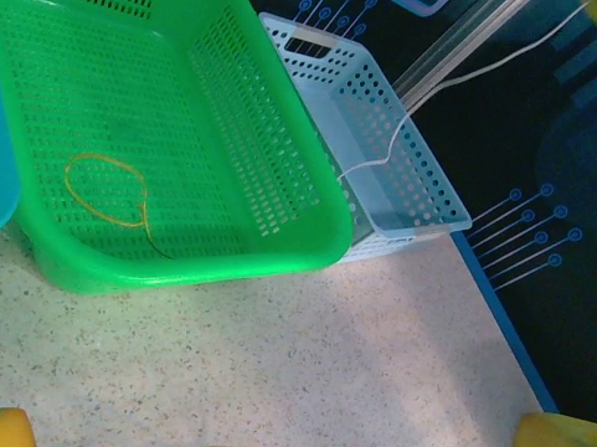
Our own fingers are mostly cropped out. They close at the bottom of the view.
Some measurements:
In gripper-forward terms, how far away is the green basket at [227, 265] from the tips?
=> 200 mm or so.
Does the hand's line of travel pass the green basket at [227, 265] at a distance of 50 mm or less? Write 1 for yes and 0 for no.
=> 0
